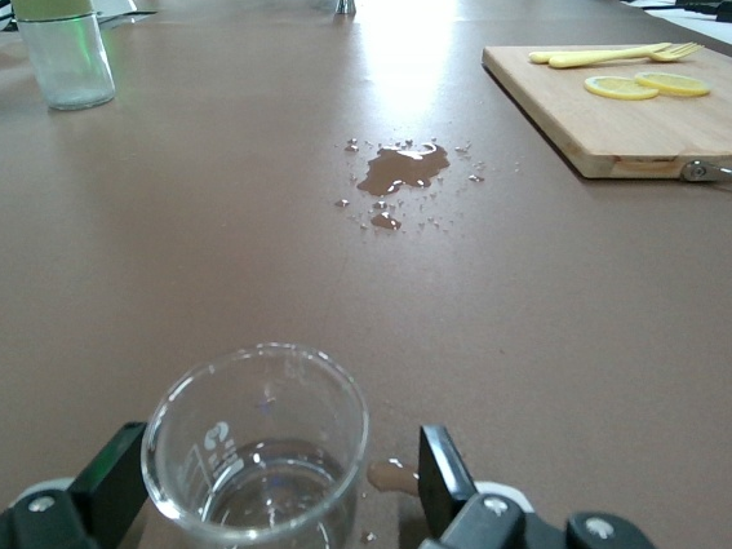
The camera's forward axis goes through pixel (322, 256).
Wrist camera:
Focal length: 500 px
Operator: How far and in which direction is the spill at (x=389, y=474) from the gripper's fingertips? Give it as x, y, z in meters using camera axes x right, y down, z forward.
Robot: (0.032, 0.011, -0.003)
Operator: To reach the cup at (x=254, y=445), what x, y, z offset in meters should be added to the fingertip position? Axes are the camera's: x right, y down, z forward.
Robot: (-0.010, 0.000, -0.006)
